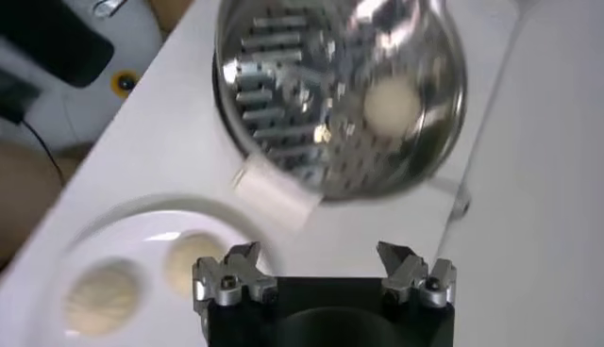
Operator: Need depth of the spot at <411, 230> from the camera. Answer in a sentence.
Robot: Its depth is about 53.4 cm.
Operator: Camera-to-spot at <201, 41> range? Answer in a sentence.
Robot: It's roughly 47.9 cm from the lens.
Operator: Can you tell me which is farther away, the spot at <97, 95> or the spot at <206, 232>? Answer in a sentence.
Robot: My answer is the spot at <97, 95>.
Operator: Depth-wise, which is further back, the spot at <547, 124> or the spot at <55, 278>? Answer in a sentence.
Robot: I'd go with the spot at <547, 124>.
